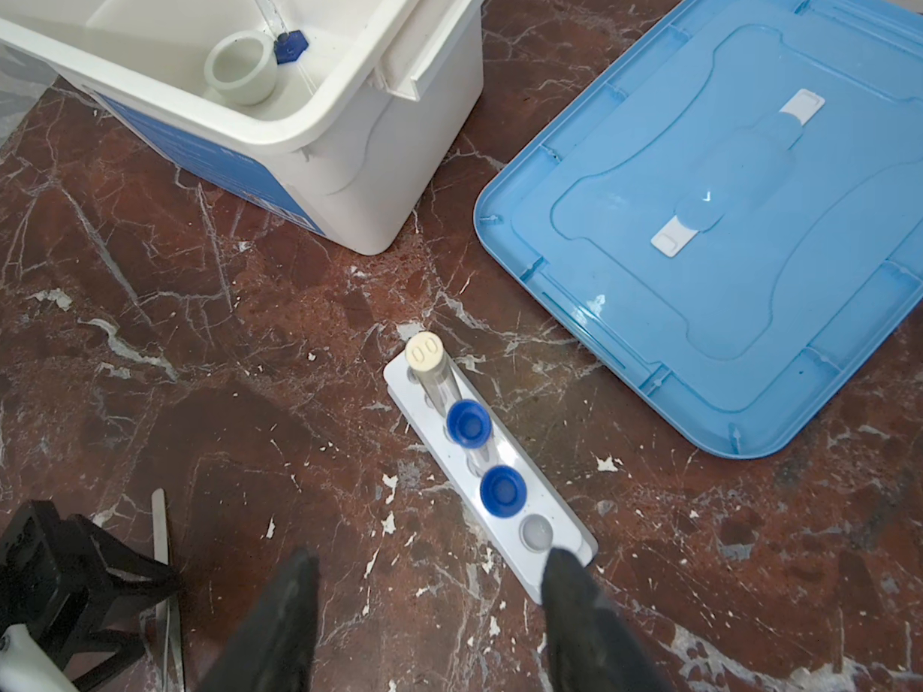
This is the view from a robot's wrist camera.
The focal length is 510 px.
Is the blue lid near x=755, y=191 less than 20 centimetres wide from edge to edge? -> No
Which way, left or right, should the small white cup near x=239, y=69 be dragged across the image to reach the blue lid near x=755, y=191? -> Right
Where is the small white cup near x=239, y=69 vertically in the frame compared to the blue lid near x=755, y=191, up or down? -> Up
